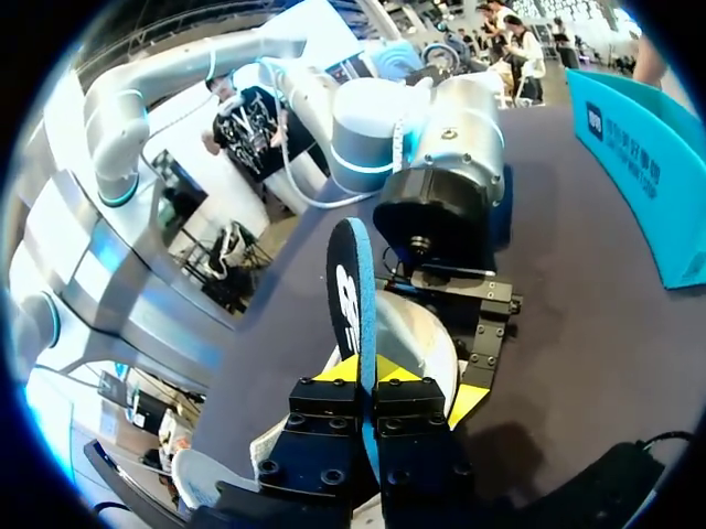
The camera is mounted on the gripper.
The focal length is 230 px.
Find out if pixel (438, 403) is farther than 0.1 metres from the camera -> No.
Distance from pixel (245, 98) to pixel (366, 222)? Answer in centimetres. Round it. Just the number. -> 150
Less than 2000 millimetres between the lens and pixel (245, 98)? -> Yes.
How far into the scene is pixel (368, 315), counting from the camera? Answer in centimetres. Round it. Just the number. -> 9
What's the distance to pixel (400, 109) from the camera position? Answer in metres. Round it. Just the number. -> 0.21
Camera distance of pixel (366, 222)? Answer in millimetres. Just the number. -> 384
